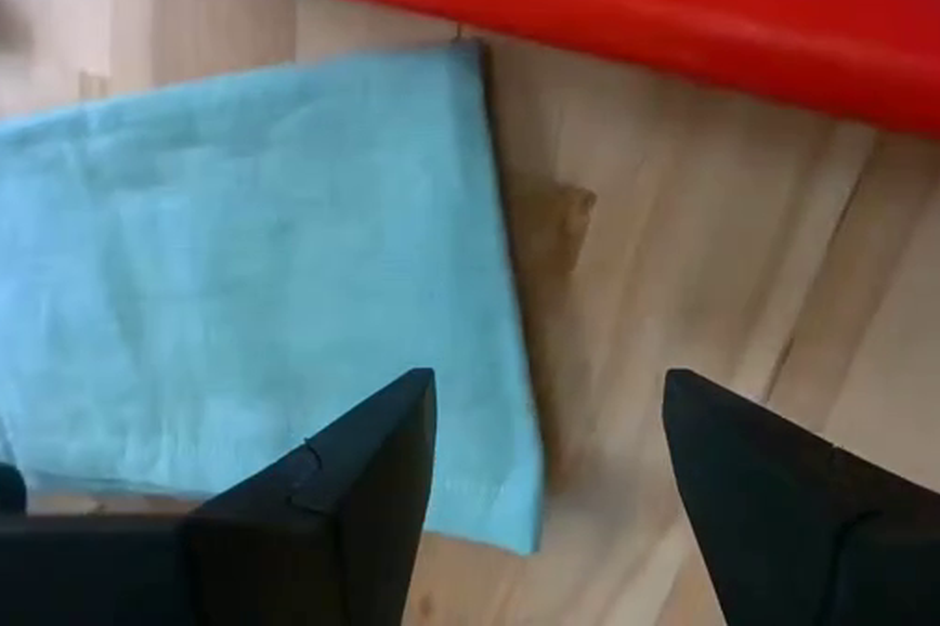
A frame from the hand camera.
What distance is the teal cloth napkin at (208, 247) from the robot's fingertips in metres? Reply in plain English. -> Approximately 0.109 m.
